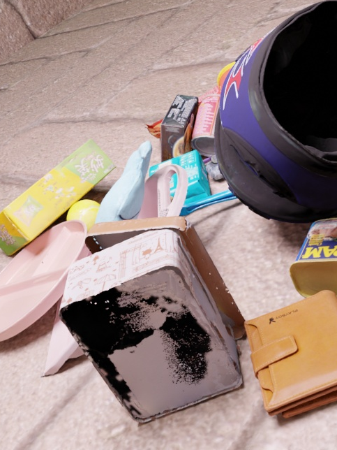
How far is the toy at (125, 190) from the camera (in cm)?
83.1
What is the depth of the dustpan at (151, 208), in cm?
85.8
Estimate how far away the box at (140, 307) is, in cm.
68.5
